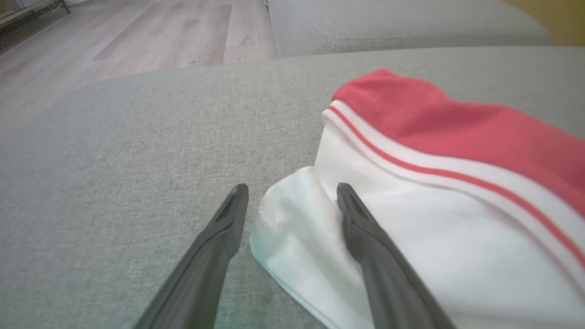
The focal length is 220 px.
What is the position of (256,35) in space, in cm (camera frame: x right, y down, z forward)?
(-21.1, -81.5, 128.9)

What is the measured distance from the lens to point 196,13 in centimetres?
162.5

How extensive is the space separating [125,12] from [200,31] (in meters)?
0.978

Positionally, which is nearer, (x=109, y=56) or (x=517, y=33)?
(x=517, y=33)

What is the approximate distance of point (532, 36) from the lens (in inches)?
16.63

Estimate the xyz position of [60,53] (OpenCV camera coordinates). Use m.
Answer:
(-1.390, -0.729, 1.249)

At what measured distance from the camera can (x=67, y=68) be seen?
110.5cm

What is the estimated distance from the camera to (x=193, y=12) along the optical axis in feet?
5.335

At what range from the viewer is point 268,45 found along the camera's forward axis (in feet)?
3.910

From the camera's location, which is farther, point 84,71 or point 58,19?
point 58,19

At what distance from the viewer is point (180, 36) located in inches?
52.10

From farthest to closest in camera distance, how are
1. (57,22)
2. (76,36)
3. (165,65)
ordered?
(57,22) → (76,36) → (165,65)

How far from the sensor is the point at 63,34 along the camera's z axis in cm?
146.9

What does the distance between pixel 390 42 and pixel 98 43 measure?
1.745 m

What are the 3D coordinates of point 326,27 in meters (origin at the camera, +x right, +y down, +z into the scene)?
(0.066, -0.282, 0.419)

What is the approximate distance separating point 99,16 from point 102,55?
946 mm

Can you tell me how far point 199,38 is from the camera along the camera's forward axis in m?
1.288

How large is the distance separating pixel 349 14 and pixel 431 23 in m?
0.153

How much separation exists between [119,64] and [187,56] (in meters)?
0.348

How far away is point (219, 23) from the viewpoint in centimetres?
144.5

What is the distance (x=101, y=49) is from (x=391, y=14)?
1603 millimetres

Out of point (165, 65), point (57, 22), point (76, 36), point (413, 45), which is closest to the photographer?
point (413, 45)

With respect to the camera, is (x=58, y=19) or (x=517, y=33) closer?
(x=517, y=33)
